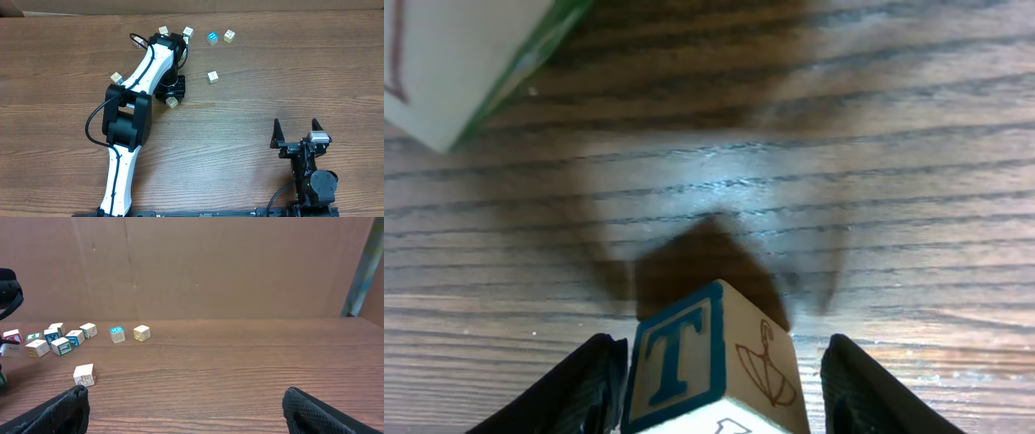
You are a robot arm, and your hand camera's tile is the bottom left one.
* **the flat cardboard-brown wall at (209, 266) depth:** 57 centimetres
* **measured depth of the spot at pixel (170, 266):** 57 centimetres
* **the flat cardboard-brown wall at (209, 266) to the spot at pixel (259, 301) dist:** 19 centimetres
